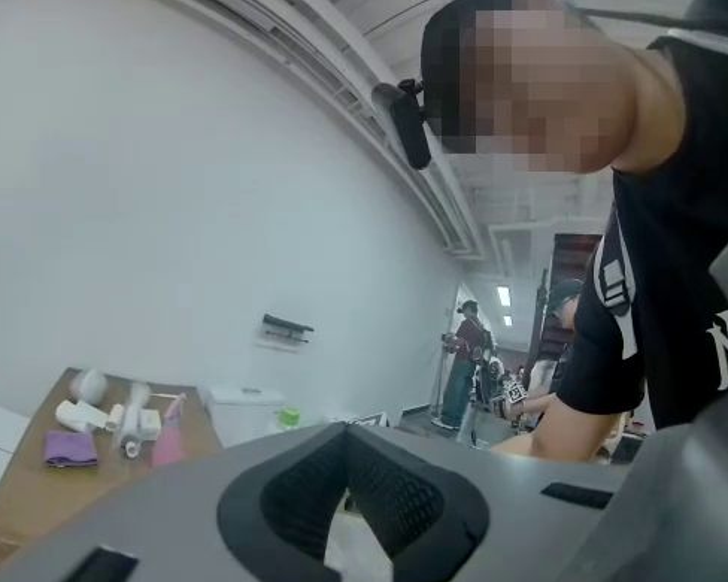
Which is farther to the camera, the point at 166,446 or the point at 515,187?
the point at 515,187

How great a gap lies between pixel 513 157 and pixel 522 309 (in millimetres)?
3707

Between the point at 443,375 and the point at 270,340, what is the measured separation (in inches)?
105.59

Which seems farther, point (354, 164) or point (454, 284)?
point (454, 284)

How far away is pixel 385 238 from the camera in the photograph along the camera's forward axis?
1793mm

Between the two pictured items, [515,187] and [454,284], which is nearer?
[515,187]

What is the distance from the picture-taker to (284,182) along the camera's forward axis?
42.82 inches

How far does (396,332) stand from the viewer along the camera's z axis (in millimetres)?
2035

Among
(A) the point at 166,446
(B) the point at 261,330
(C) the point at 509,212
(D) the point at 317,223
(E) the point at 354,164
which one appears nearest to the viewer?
(A) the point at 166,446

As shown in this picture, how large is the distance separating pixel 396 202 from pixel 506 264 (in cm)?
201.8

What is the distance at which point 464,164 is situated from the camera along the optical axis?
1.800 m

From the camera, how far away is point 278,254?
110.3 centimetres

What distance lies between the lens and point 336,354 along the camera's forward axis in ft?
4.826

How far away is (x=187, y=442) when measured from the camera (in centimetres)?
46.2

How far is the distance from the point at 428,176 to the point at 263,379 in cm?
182.5

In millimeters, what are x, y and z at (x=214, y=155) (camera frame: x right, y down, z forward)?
(-651, -619, 803)

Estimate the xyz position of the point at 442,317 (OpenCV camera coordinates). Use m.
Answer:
(1.038, 0.337, 2.895)

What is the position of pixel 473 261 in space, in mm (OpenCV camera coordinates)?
(1653, -451, 3248)

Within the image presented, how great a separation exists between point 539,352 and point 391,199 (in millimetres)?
3135

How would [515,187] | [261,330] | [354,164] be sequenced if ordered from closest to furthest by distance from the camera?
1. [261,330]
2. [354,164]
3. [515,187]

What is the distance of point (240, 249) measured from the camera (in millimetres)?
953

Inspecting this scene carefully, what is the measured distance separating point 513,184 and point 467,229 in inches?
25.98

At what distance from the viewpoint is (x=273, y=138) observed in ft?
3.310
